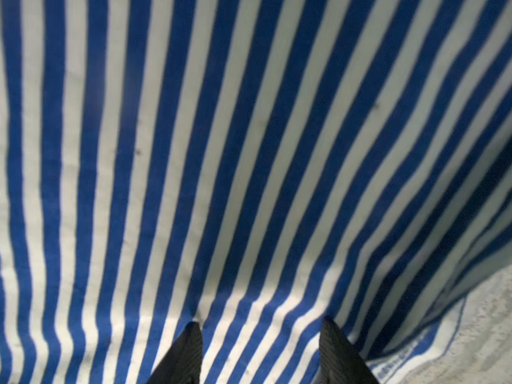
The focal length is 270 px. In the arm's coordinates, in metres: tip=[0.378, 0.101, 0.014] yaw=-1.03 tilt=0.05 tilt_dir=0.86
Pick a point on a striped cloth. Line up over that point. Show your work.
Striped cloth: pixel (257, 143)
Going straight down, the gripper lands at: (256, 322)
Error right in the picture ≈ 0.001 m
Error up in the picture ≈ 0.064 m
Picture right, in the arm's axes = (cos(yaw), sin(yaw)) = (cos(-1.03), sin(-1.03)) = (0.515, -0.857)
Picture up, in the arm's axes = (-sin(yaw), cos(yaw)) = (0.857, 0.515)
Move = error right * picture right + error up * picture up = 0.001 * (0.515, -0.857) + 0.064 * (0.857, 0.515) = (0.055, 0.032) m
Goal = tip + move = (0.378, 0.101) + (0.055, 0.032) = (0.433, 0.133) m
Distance to move = sqrt(0.055^2 + 0.032^2) = 0.064 m
Lined up already (within 0.02 m)? 0.064 >= 0.02, so no
